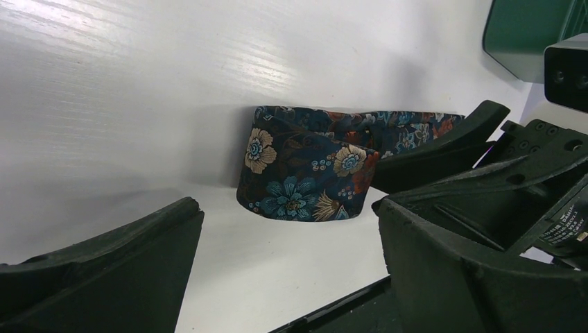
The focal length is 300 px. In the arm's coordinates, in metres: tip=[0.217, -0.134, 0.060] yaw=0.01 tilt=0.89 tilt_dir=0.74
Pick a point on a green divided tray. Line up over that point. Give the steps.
Green divided tray: pixel (530, 24)
Where the gripper would land: (260, 189)
Gap right in the image ≈ 0.386 m
Gap up in the image ≈ 0.108 m
Image right, in the arm's axes = (cos(yaw), sin(yaw)) = (cos(0.01), sin(0.01)) = (1.000, 0.010)
Image up, in the arm's axes = (-sin(yaw), cos(yaw)) = (-0.010, 1.000)
Move = gap right × image right + gap up × image up = 0.386 × (1.000, 0.010) + 0.108 × (-0.010, 1.000) = (0.385, 0.112) m
Goal = tip + move = (0.217, -0.134) + (0.385, 0.112) = (0.602, -0.022) m
Distance to move = √(0.385² + 0.112²) = 0.401 m
Lined up to begin with (within 0.02 m)? 0.401 ≥ 0.02, so no
